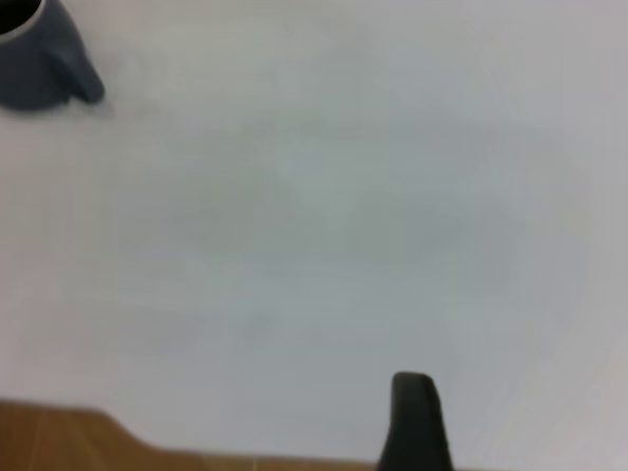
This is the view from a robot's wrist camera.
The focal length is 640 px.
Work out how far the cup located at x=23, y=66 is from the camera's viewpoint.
Close to 46.6 centimeters.
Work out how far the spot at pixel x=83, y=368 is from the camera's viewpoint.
Close to 45.2 centimeters.
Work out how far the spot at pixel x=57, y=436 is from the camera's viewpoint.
Close to 43.4 centimeters.
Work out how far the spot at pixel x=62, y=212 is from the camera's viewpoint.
Close to 49.7 centimeters.
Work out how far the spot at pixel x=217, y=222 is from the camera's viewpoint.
Close to 49.9 centimeters.
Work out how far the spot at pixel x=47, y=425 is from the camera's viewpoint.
Close to 43.6 centimeters.
